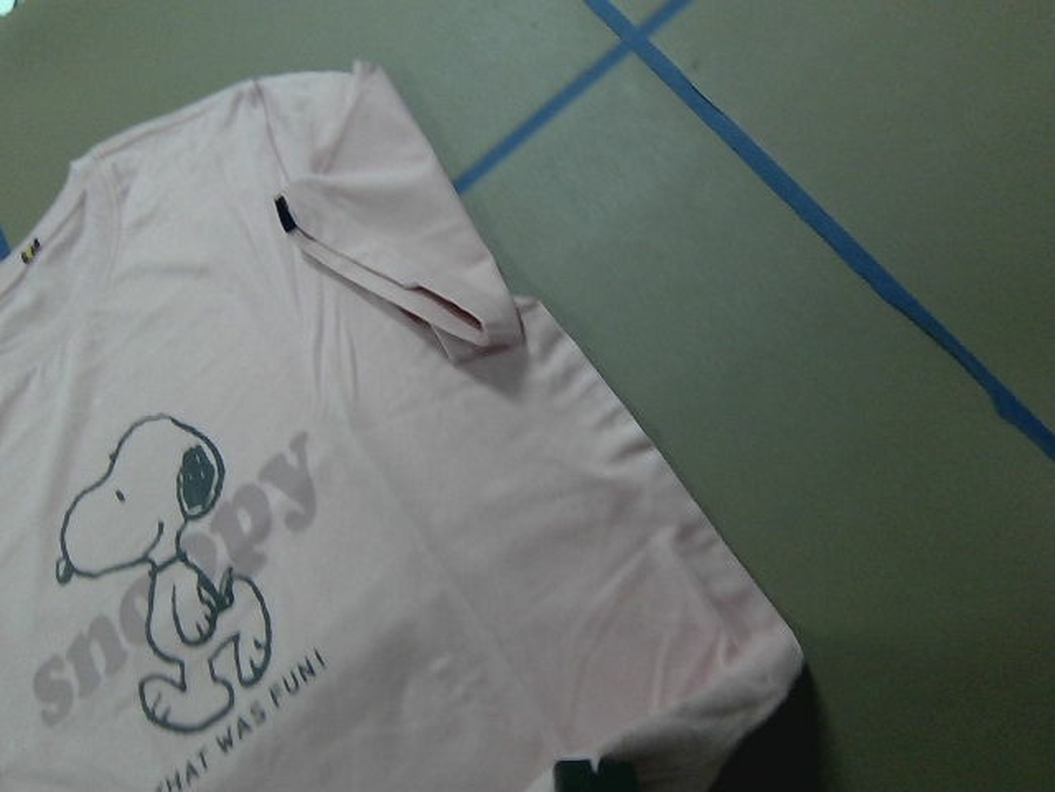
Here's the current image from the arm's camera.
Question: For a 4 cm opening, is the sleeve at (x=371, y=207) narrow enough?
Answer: nope

